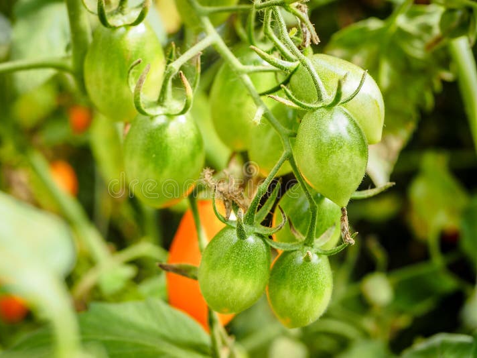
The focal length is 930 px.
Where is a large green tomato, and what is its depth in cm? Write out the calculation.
Location: (331, 153)
Opposite edges: (322, 109), (342, 206)
Size in pixels = sqrt((342 - 322)^2 + (206 - 109)^2) = 99 px
Actual size: about 3.2 cm
Depth = focal length * actual size / size in pixels = 930 * 3.2 / 99 = 30.1 cm
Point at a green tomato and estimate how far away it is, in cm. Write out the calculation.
Location: (237, 102)
Opposite edges: (228, 146), (248, 48)
Size in pixels = sqrt((248 - 228)^2 + (146 - 48)^2) = 100 px
Actual size: about 3.9 cm
Depth = focal length * actual size / size in pixels = 930 * 3.9 / 100 = 36.3 cm
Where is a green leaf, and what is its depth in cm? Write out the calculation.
Location: (396, 74)
Opposite edges: (388, 180), (400, 14)
Size in pixels = sqrt((400 - 388)^2 + (180 - 14)^2) = 166 px
Actual size: about 8.3 cm
Depth = focal length * actual size / size in pixels = 930 * 8.3 / 166 = 46.5 cm
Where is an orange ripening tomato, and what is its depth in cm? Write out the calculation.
Location: (191, 255)
Opposite edges: (190, 316), (198, 202)
Size in pixels = sqrt((198 - 190)^2 + (316 - 202)^2) = 114 px
Actual size: about 4.8 cm
Depth = focal length * actual size / size in pixels = 930 * 4.8 / 114 = 39.2 cm
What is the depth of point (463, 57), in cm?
44.2
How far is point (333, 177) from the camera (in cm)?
30.0
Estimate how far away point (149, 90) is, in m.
0.348
